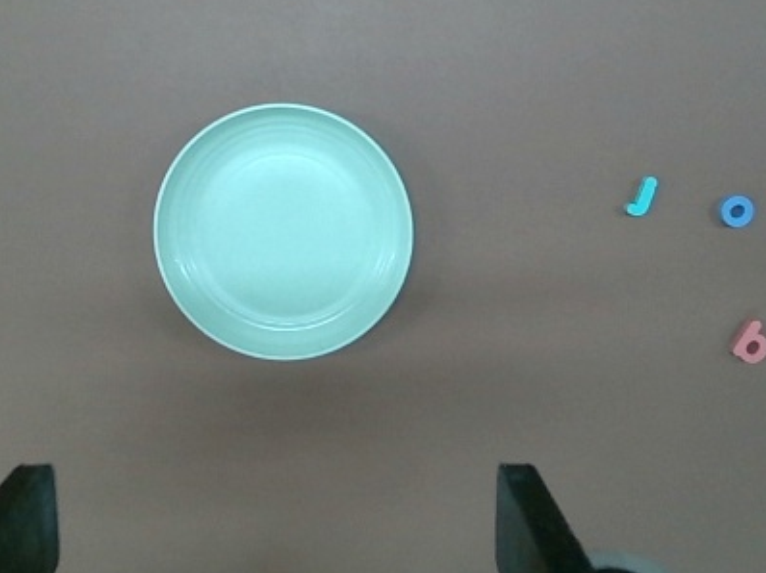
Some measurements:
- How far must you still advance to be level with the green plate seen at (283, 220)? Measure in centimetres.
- Looks like 42.4 cm.
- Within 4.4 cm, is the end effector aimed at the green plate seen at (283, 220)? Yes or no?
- yes
